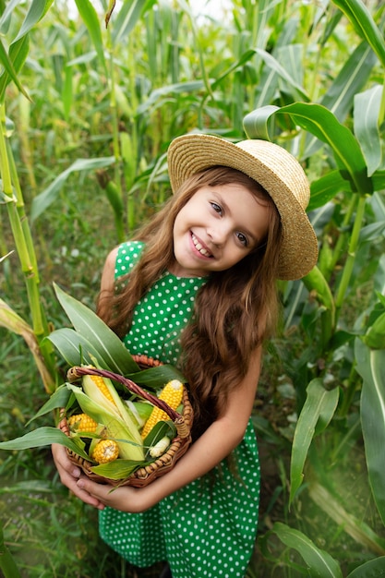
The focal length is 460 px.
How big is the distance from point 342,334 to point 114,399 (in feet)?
2.17

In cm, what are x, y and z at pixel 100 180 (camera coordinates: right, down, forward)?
(-29, -34, 145)

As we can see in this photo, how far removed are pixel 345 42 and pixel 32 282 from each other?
8.01 ft

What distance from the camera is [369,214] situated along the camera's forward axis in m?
1.61

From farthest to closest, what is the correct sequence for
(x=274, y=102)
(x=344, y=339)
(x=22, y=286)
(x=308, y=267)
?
(x=22, y=286) → (x=274, y=102) → (x=344, y=339) → (x=308, y=267)

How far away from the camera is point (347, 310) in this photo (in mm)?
2047

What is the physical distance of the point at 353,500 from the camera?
1471 mm

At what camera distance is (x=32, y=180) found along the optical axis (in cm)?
215

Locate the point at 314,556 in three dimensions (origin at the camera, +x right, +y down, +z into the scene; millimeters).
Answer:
(282, 619, 1074)

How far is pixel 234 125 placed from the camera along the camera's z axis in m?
1.71

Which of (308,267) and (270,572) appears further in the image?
(270,572)

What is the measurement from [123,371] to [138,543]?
554mm

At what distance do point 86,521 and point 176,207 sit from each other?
3.18ft

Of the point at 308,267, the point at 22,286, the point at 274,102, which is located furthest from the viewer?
the point at 22,286

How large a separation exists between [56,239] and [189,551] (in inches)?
55.5

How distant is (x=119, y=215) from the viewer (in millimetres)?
1575

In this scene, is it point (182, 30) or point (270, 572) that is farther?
point (182, 30)

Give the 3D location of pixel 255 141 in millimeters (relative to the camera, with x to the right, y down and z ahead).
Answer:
(131, -308, 970)

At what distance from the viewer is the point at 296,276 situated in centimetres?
111

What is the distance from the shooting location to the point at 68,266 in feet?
6.41

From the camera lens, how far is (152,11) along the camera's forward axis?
1722 mm

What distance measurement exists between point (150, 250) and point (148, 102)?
2.55 feet

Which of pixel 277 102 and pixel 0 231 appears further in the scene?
pixel 0 231
